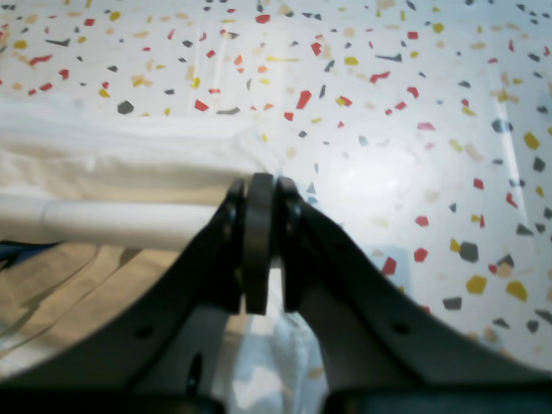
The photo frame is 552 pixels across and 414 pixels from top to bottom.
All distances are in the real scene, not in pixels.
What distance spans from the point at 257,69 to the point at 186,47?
0.07m

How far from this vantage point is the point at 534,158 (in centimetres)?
24.8

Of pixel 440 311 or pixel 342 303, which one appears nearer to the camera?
pixel 342 303

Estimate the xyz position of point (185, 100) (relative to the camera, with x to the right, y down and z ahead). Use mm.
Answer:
(-79, -92, 272)

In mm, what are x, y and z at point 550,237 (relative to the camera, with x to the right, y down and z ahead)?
(194, 22, 224)

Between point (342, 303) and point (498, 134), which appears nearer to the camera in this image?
point (342, 303)

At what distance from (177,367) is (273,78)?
0.27 m

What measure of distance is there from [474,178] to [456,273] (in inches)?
3.05

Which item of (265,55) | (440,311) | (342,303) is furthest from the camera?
(265,55)

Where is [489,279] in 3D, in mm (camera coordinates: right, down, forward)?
(144, 49, 215)

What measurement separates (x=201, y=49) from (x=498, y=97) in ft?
0.87

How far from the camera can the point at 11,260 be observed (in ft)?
0.70

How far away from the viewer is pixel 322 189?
0.24 meters

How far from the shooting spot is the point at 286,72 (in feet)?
0.93

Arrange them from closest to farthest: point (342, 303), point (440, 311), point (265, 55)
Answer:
1. point (342, 303)
2. point (440, 311)
3. point (265, 55)

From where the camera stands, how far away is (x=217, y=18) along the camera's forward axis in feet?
1.00

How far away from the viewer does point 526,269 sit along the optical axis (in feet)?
0.71

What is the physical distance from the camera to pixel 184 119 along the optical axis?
10.30 inches

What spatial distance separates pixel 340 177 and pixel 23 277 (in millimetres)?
232

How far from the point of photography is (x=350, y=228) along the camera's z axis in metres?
0.23

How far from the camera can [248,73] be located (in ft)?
0.93

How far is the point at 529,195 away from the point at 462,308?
10.4 centimetres

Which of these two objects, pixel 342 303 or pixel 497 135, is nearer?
pixel 342 303
